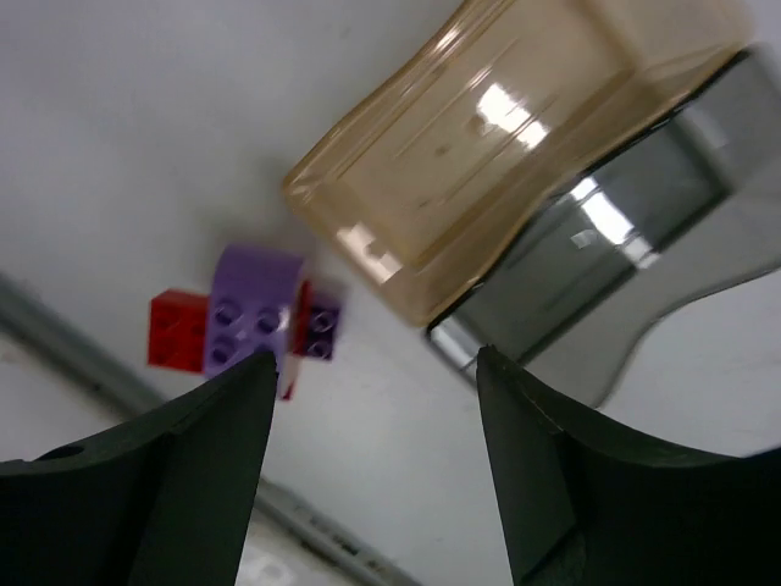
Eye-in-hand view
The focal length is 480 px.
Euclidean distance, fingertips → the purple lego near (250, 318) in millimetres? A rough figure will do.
60 mm
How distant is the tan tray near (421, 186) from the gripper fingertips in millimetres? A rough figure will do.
123 mm
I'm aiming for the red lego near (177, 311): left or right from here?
Left
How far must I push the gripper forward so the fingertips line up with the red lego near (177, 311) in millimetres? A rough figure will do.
45 mm
